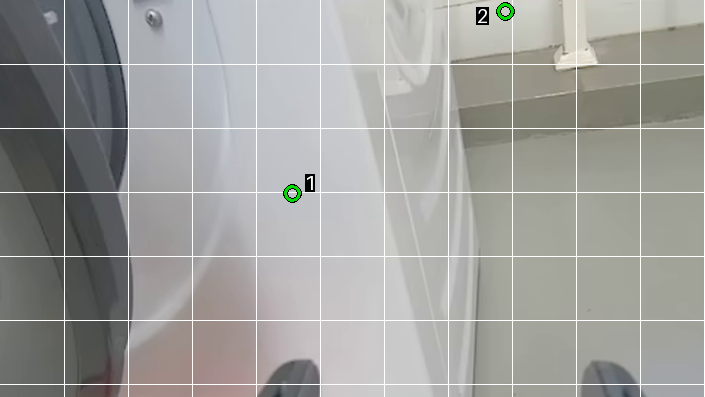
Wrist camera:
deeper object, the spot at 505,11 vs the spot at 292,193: the spot at 505,11
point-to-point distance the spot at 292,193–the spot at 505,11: 917 millimeters
